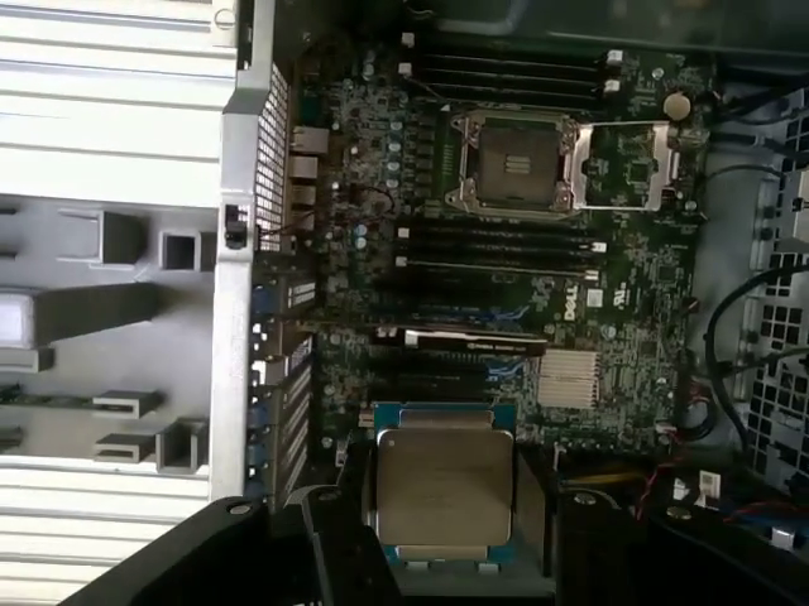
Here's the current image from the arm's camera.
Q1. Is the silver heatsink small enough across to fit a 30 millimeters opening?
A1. no

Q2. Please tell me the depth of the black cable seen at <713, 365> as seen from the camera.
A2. 380 millimeters

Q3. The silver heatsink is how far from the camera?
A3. 382 millimeters

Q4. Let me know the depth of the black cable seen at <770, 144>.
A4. 384 millimeters

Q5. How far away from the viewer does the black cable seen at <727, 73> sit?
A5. 383 millimeters

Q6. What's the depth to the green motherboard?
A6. 360 millimeters

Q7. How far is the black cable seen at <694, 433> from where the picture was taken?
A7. 389 millimeters

